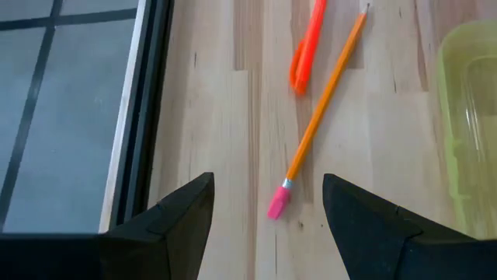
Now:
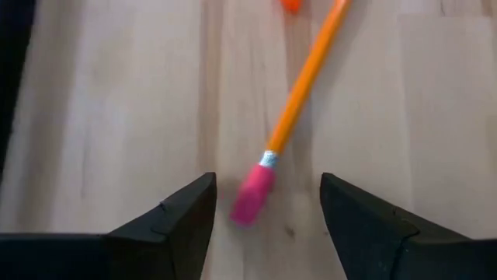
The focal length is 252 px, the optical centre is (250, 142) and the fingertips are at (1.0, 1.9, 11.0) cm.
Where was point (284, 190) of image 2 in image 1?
[297, 202]
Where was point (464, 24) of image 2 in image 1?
[410, 97]
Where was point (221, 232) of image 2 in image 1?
[262, 225]
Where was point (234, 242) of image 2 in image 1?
[269, 230]
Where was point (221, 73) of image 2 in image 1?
[260, 135]
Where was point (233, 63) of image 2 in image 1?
[267, 129]
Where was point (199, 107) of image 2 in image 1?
[248, 157]
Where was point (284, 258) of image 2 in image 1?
[297, 240]
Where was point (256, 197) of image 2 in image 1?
[281, 206]
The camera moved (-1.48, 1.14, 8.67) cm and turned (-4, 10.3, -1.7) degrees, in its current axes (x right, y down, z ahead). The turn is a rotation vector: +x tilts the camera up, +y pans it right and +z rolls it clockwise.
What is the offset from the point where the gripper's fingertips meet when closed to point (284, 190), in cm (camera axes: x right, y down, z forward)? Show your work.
Same point in image 1: (297, 202)
Lens distortion: small
Corrected for the turn = (297, 202) rotated by (4, -10.3, 1.7) degrees = (249, 183)
Disparity in x = 249 − 284 = -35 px
Pixels from centre = 249 − 250 = -1 px
Depth = (focal length × move right − pixels from centre × move ahead) / disparity = (252 × (-1.48) − (-1) × 8.67) / (-35) = (-372.96 − (-8.67)) / (-35) = -364.29 / (-35) = 10.4 cm
Right of the camera = (x − centre x) × depth / focal length = (284 − 250) × 10.4 / 252 = 1.4 cm
Down from the camera = (y − centre y) × depth / focal length = (190 − 142) × 10.4 / 252 = 2.0 cm
Offset = (right, down, depth) − fingertips = (1.4, 2.0, 10.4) − (1.0, 1.9, 11.0) = (0.4, 0.1, -0.6) cm
Would the fingertips close on that exact spot? yes
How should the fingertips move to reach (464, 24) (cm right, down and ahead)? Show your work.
Same point in image 1: (410, 97)
Lens distortion: small
Corrected for the turn = (410, 97) rotated by (4, -10.3, 1.7) degrees = (355, 87)
Disparity in x = 355 − 464 = -109 px
Pixels from centre = 355 − 250 = 105 px
Depth = (focal length × move right − pixels from centre × move ahead) / disparity = (252 × (-1.48) − 105 × 8.67) / (-109) = (-372.96 − 910.35) / (-109) = -1283.31 / (-109) = 11.8 cm
Right of the camera ≈ 10.2 cm
Down from the camera ≈ -5.5 cm
Offset = (right, down, depth) − fingertips = (10.2, -5.5, 11.8) − (1.0, 1.9, 11.0) = (9.2, -7.4, 0.8) cm
Would the fingertips close on that exact spot? no
